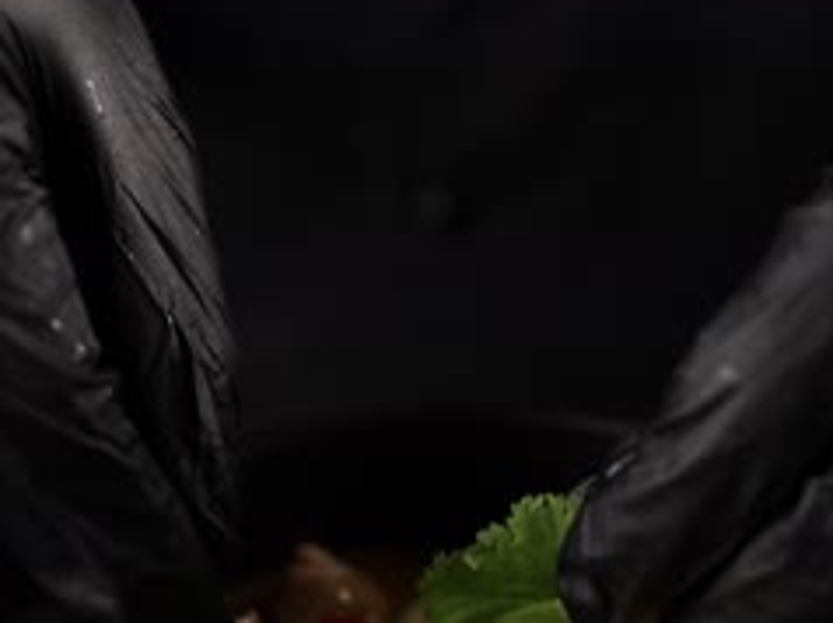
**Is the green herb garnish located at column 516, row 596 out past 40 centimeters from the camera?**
Yes.

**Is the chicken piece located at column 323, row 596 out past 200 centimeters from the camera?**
No.

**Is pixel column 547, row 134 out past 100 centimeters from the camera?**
No.

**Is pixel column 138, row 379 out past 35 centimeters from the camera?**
Yes.

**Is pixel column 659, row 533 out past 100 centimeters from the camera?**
No.

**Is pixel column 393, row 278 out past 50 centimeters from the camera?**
Yes.

